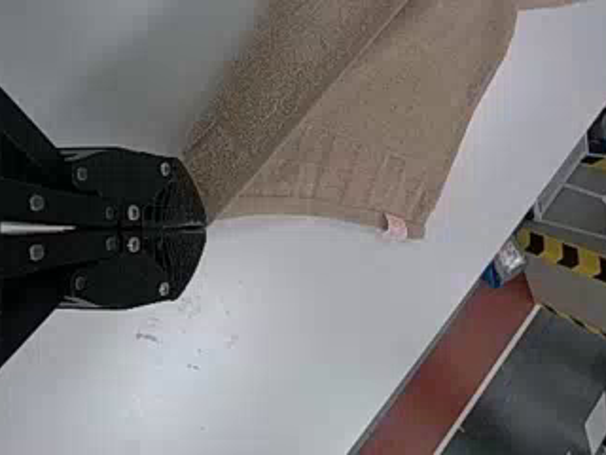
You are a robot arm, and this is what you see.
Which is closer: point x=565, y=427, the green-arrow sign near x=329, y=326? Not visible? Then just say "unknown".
unknown
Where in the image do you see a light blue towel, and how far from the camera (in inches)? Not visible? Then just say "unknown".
unknown
So is the towel near x=353, y=143 further from the camera than 27 inches, would you say? Yes or no? Not visible? Then just say "unknown".
no
How long would a straight line from point x=330, y=241 to point x=243, y=340 be? A rough figure will do.
4 inches
